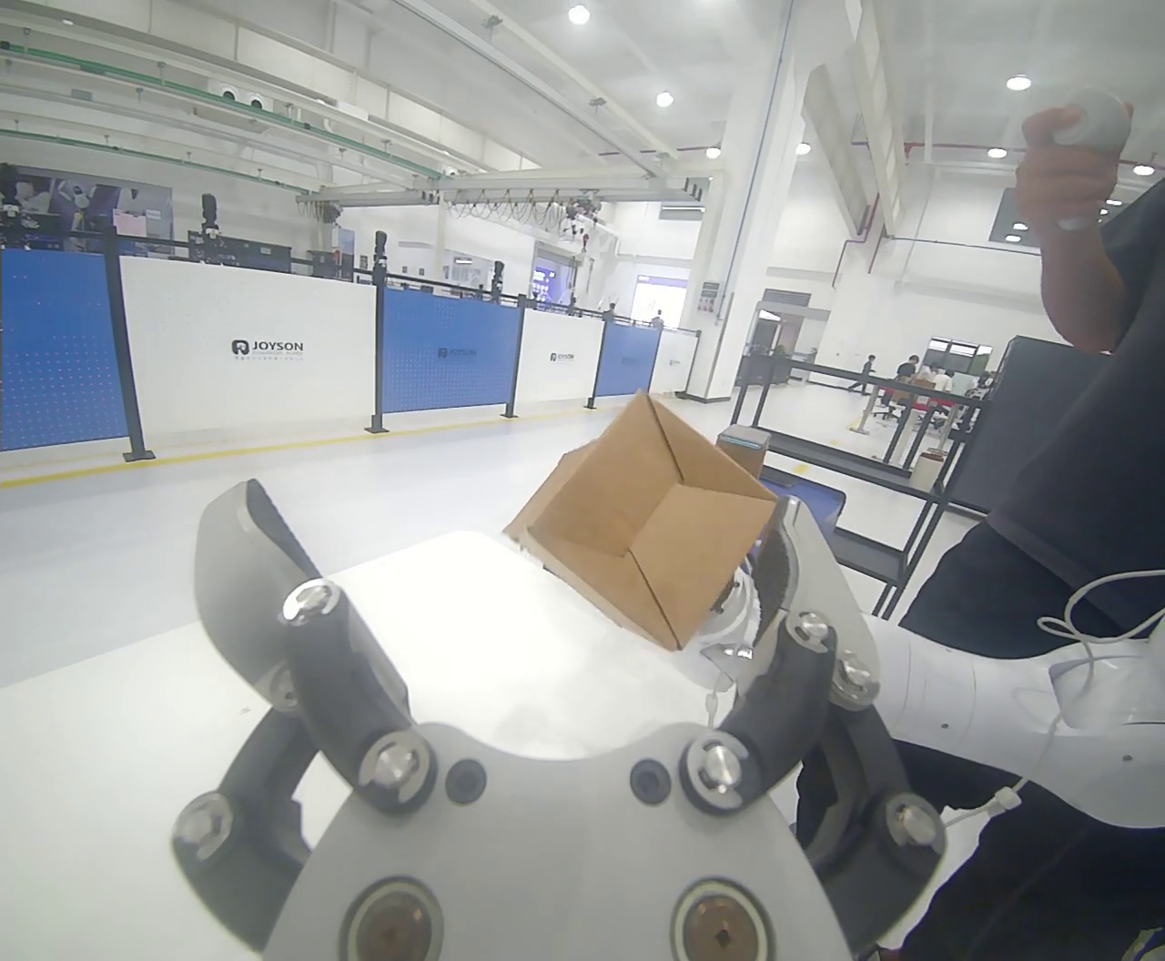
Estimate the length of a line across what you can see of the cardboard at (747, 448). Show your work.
Physical size: about 7.9 cm
Edge pixels: (717, 438), (764, 455)
Size in the image = sqrt((764 - 717)^2 + (455 - 438)^2) = 50 px
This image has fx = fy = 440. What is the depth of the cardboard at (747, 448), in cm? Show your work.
Depth = focal length * physical size / size in the image = 440 * 7.9 / 50 = 69.5 cm
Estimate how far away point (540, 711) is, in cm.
51.8
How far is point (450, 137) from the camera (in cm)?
588.7
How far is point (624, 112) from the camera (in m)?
5.03
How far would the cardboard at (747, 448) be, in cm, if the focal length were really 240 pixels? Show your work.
Depth = focal length * physical size / size in the image = 240 * 7.9 / 50 = 37.9 cm
